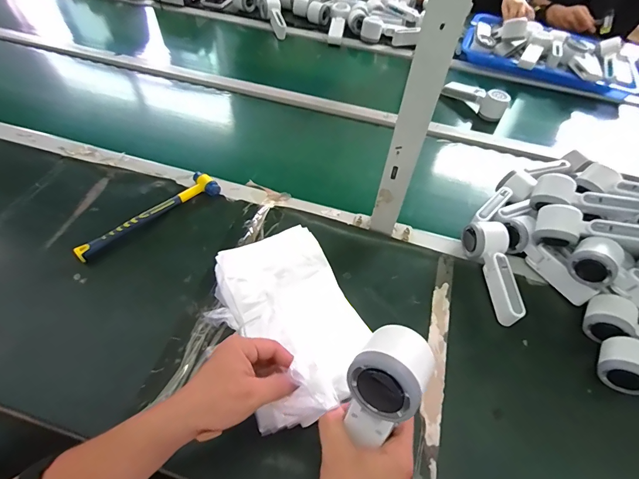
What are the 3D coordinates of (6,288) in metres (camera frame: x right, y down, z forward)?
(-0.460, 0.072, 0.534)

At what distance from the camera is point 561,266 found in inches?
22.04

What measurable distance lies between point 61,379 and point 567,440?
65.4cm

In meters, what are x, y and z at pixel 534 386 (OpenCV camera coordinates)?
(0.313, 0.213, 0.527)

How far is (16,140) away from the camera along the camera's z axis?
71.4cm

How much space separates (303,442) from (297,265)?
21.7 centimetres

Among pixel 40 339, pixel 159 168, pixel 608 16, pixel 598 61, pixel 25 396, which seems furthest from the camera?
pixel 608 16

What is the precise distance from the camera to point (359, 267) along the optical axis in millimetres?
572

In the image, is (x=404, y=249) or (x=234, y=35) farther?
(x=234, y=35)

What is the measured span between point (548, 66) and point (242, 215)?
0.92 meters

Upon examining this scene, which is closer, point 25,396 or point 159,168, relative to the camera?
point 25,396

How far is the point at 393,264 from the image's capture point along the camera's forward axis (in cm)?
58.2

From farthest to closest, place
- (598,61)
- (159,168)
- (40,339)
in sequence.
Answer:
1. (598,61)
2. (159,168)
3. (40,339)

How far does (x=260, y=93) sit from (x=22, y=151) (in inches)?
19.81

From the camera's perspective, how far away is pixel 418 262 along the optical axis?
0.59 m

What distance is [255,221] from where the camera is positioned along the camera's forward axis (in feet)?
2.05

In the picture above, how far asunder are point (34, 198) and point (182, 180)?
0.24 meters

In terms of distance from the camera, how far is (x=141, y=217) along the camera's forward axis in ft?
1.95

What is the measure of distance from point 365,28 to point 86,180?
2.812 feet

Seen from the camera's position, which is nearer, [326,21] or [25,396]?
[25,396]

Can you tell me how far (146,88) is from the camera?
2082 millimetres

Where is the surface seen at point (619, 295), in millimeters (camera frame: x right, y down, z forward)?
(428, 80, 519)

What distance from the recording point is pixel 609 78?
3.086 ft
